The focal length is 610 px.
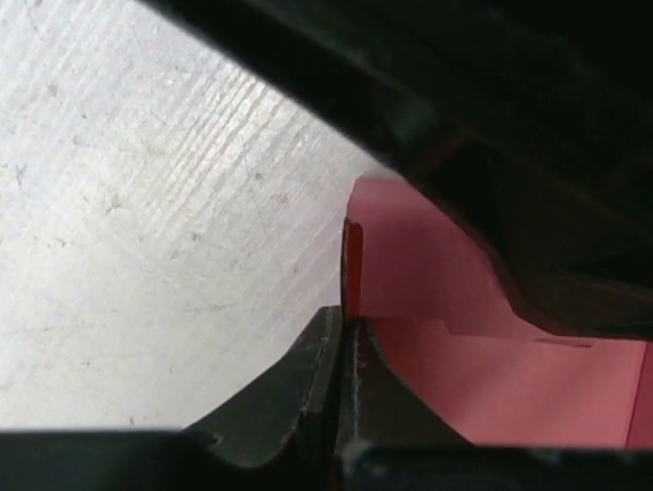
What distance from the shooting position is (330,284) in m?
0.159

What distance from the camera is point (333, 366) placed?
0.107 m

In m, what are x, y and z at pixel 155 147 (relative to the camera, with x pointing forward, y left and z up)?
(0.155, 0.042, 0.024)

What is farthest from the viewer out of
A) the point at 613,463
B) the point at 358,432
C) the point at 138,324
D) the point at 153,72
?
the point at 138,324

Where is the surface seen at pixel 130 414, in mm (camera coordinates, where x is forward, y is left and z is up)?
(179, 57, -49)

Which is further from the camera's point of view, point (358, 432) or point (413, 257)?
point (413, 257)

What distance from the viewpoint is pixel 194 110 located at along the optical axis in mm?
151

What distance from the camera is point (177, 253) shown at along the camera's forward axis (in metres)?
0.162

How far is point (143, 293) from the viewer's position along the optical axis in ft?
0.548

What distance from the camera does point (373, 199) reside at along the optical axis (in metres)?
0.150

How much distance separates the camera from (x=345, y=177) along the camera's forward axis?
0.495ft

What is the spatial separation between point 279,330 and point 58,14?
0.094 m

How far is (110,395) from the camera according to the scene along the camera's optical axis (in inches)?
7.01

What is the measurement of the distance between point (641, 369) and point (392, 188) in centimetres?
8.8

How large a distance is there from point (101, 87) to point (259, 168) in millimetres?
43

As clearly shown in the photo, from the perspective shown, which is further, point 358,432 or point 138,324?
point 138,324

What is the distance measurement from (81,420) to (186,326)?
0.047 meters

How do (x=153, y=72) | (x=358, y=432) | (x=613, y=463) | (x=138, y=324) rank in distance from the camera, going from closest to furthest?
(x=613, y=463) < (x=358, y=432) < (x=153, y=72) < (x=138, y=324)

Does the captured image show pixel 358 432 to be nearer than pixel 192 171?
Yes

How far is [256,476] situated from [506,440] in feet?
0.464

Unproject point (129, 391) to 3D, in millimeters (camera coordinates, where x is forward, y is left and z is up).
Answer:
(177, 56, -42)

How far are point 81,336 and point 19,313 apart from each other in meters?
0.018

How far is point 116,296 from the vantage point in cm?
16.8
